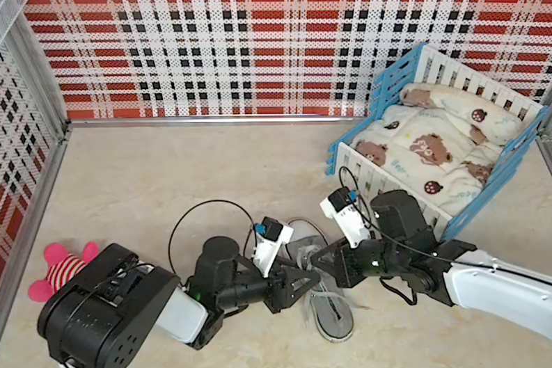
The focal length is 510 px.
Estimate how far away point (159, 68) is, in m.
1.19
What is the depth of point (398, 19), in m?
1.08
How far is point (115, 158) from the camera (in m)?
1.16
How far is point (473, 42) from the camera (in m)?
1.12
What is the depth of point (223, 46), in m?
1.14
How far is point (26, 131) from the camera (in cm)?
114.8
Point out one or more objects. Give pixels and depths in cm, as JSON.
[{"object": "bear print blanket", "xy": [445, 145], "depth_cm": 104.1}]
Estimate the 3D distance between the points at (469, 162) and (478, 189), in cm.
7.4
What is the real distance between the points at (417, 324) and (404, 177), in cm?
28.1
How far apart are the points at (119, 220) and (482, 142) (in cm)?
77.8
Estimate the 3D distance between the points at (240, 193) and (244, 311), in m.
0.31
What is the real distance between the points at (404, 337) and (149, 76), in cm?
80.7
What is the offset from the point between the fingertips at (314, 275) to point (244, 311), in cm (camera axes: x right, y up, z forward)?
-12.0, -5.1, -4.2
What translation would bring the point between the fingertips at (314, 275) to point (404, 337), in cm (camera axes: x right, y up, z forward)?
15.8, -10.9, 0.1
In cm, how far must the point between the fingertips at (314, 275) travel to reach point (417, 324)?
20.9
